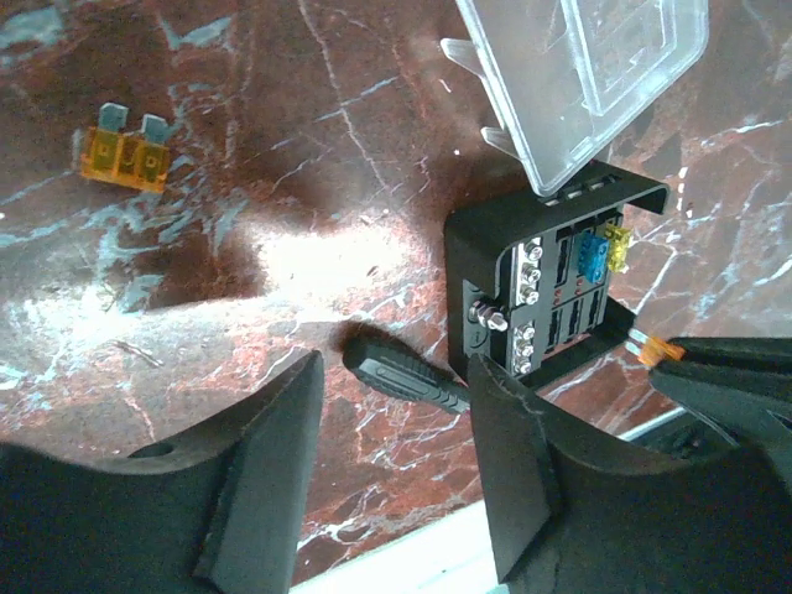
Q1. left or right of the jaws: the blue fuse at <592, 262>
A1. right

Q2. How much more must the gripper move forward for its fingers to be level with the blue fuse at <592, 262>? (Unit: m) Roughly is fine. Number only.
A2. 0.05

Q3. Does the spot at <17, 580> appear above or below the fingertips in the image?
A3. below

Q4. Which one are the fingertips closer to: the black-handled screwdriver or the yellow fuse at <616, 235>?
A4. black-handled screwdriver

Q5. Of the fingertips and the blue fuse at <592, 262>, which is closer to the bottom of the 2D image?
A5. the fingertips

